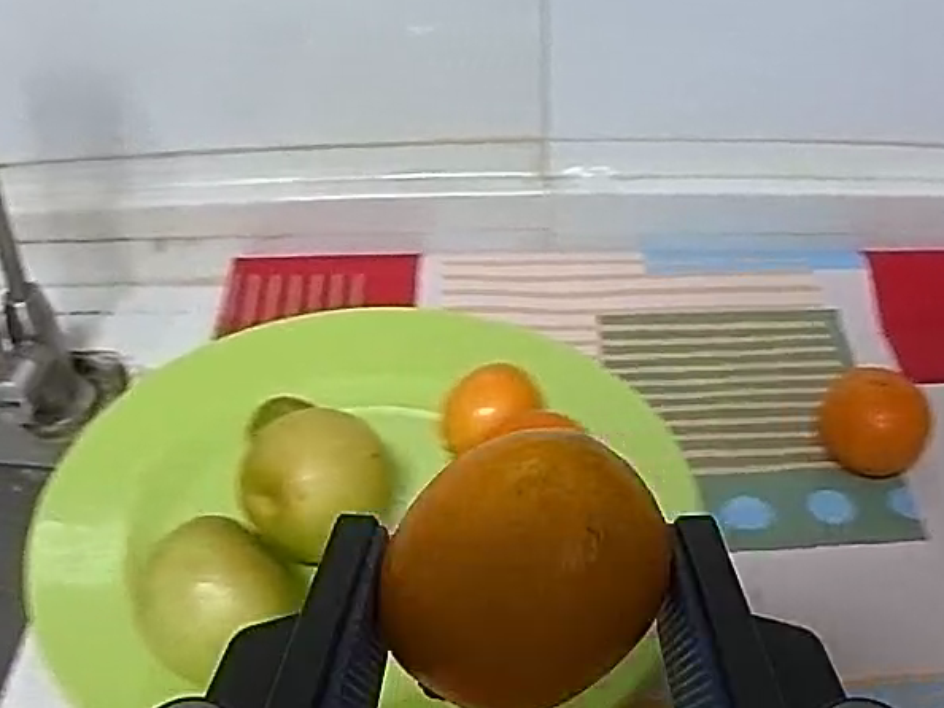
> open gripper how much for the orange at (x=520, y=579)?
Close to 3.4 centimeters.
> What is the true 3D distance from the orange at (x=520, y=579) to the sink faucet at (x=35, y=387)?
Somewhere around 32.7 centimeters.
> closer to camera: the lime-green plate at (x=158, y=459) or the orange at (x=520, y=579)?
The nearer one is the orange.
